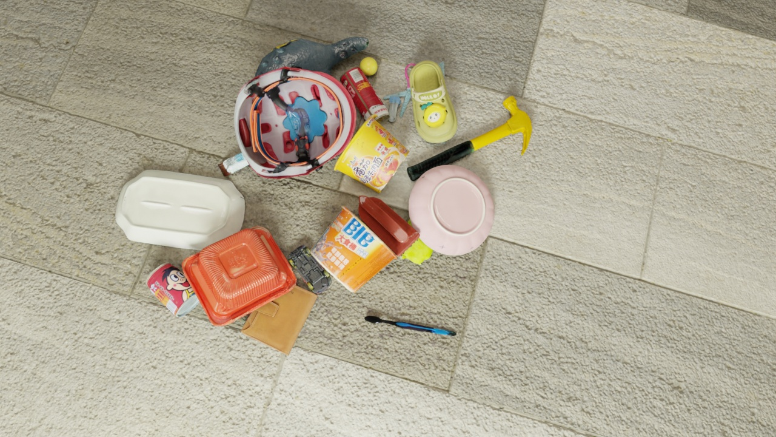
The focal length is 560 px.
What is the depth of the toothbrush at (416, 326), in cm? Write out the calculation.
Opposite edges: (364, 318), (456, 333)
True span across the line of sight: about 18.8 cm
Span in pixels = sqrt((456 - 364)^2 + (333 - 318)^2) = 93 px
Depth = focal length * true span / span in pixels = 560 * 18.8 / 93 = 113.2 cm
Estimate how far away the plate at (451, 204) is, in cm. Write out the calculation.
Opposite edges: (449, 164), (449, 255)
True span across the line of sight: about 18.8 cm
Span in pixels = 255 - 164 = 91 px
Depth = focal length * true span / span in pixels = 560 * 18.8 / 91 = 115.7 cm
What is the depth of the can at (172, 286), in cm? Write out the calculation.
Opposite edges: (156, 267), (189, 312)
True span across the line of sight: about 10.9 cm
Span in pixels = sqrt((189 - 156)^2 + (312 - 267)^2) = 56 px
Depth = focal length * true span / span in pixels = 560 * 10.9 / 56 = 109.0 cm
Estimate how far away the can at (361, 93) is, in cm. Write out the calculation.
Opposite edges: (347, 70), (378, 119)
True span across the line of sight: about 12.5 cm
Span in pixels = sqrt((378 - 347)^2 + (119 - 70)^2) = 58 px
Depth = focal length * true span / span in pixels = 560 * 12.5 / 58 = 120.7 cm
